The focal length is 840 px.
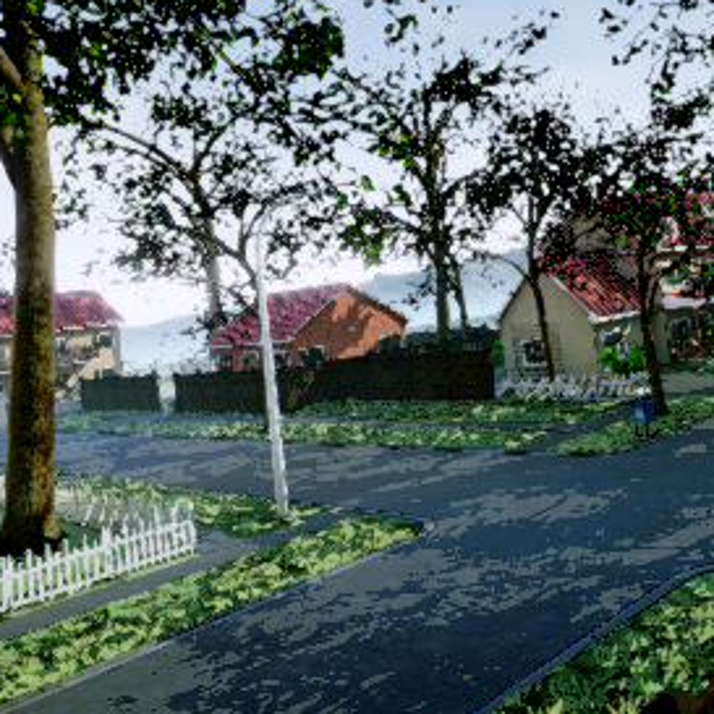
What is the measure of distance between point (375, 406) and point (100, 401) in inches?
1143

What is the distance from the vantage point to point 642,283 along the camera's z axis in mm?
29409

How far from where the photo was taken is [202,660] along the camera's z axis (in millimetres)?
15320

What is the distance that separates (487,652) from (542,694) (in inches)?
66.2

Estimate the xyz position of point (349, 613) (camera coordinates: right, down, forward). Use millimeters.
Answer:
(39, 4409, 16161)

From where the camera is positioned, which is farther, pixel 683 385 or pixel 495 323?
pixel 495 323

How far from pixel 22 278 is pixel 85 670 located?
11.5 metres

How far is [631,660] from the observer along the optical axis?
12123 millimetres

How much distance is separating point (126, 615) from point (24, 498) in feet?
24.2

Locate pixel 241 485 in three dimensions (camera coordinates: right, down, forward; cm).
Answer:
(-350, 398, 3010)

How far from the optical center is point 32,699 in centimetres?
1517

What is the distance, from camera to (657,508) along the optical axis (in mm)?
19028

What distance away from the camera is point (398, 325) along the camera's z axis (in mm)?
63678

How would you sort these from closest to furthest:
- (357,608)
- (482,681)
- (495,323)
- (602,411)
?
(482,681) < (357,608) < (602,411) < (495,323)

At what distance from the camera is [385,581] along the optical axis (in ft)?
57.4

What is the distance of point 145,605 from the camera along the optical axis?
18605 millimetres

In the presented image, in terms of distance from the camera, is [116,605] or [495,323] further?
[495,323]

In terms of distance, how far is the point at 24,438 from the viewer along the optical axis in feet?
78.6

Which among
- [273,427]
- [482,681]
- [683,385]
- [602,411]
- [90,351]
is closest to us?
[482,681]

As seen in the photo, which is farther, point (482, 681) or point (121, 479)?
point (121, 479)

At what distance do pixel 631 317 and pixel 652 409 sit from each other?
1524 centimetres

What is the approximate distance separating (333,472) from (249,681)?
619 inches

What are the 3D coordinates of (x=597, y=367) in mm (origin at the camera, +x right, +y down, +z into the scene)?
(11689, 438, 39496)
